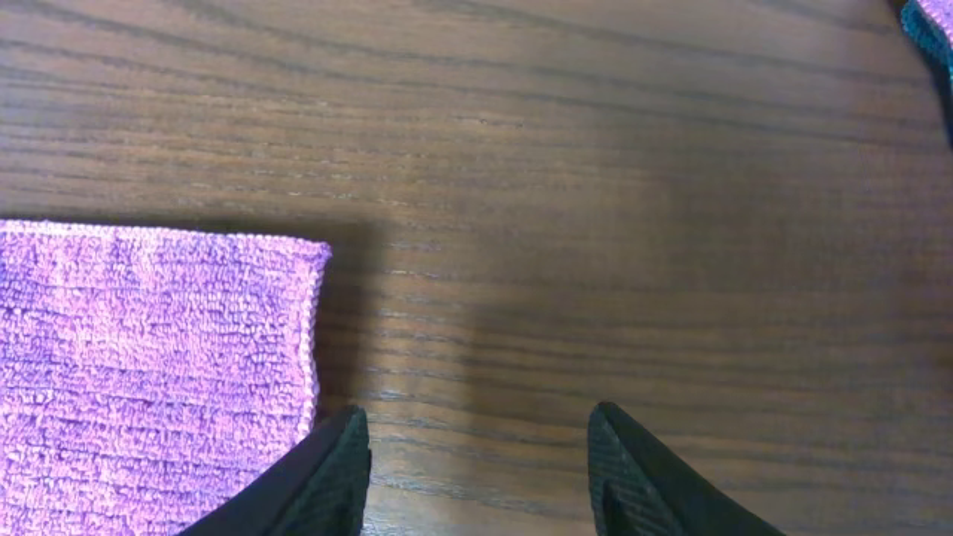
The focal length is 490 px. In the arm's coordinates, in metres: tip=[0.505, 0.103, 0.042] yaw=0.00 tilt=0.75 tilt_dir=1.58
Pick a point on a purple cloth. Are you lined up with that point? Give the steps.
Purple cloth: at (160, 381)
Spot straight below the gripper: (472, 438)
Error right in the picture ≈ -0.089 m
Error up in the picture ≈ 0.014 m
Picture right, in the arm's axes = (cos(yaw), sin(yaw)) = (cos(0.00), sin(0.00)) = (1.000, 0.000)
Picture up, in the arm's axes = (-sin(yaw), cos(yaw)) = (0.000, 1.000)
Move = error right × picture right + error up × picture up = -0.089 × (1.000, 0.000) + 0.014 × (0.000, 1.000) = (-0.089, 0.014) m
Goal = tip + move = (0.505, 0.103) + (-0.089, 0.014) = (0.416, 0.117) m
Distance to move = √((-0.089)² + 0.014²) = 0.090 m
Lined up (within 0.02 m)? 0.090 ≥ 0.02, so no
